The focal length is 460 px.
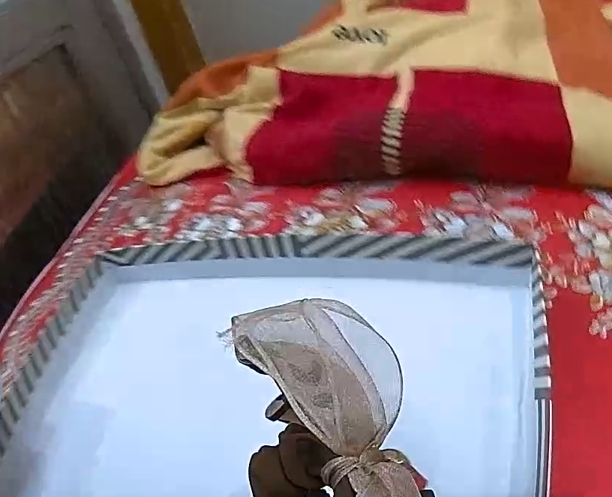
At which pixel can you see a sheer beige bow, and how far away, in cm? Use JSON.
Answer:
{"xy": [334, 381], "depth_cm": 11.3}

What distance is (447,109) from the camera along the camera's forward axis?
0.354 metres

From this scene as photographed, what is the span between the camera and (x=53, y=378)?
302 mm

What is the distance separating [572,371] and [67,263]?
462 millimetres

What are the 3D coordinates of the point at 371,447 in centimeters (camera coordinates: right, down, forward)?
(1.6, 5.0, 10.7)

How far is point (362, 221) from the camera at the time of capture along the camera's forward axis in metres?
0.350

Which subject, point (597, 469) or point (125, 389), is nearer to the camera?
point (597, 469)

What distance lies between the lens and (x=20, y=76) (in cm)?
51.4

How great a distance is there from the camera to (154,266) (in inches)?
13.73

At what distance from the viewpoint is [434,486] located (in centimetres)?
18.4

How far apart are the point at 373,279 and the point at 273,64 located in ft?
0.898

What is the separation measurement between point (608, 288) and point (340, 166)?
0.226 meters

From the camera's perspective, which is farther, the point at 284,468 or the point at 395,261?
the point at 395,261

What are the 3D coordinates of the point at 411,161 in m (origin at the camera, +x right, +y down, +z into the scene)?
(0.080, -0.071, 0.356)

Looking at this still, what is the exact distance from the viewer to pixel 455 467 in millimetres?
188

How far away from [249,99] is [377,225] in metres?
0.205

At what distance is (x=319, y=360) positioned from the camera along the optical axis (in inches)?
4.57

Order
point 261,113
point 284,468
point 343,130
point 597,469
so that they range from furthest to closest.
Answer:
point 261,113
point 343,130
point 597,469
point 284,468
